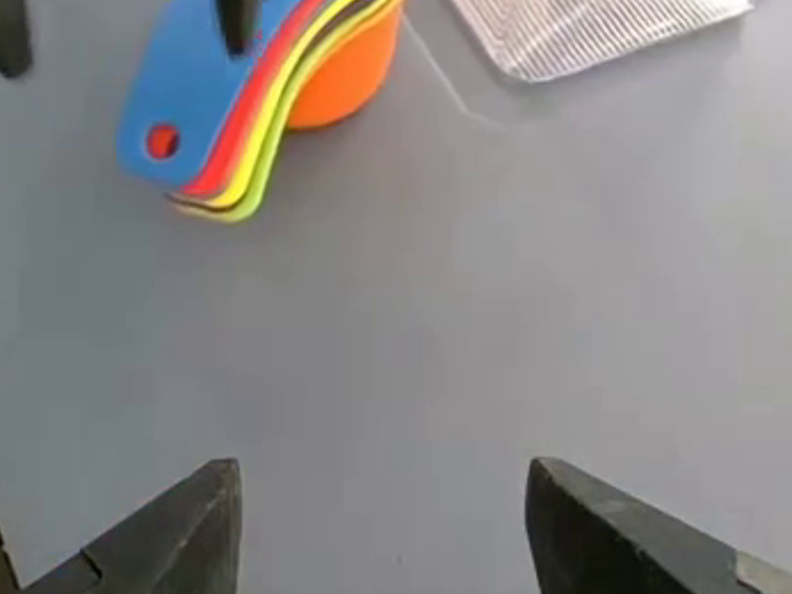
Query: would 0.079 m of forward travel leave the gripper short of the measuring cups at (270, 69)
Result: Yes.
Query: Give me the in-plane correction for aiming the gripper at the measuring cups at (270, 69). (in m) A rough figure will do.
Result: 0.03 m left, 0.06 m up.
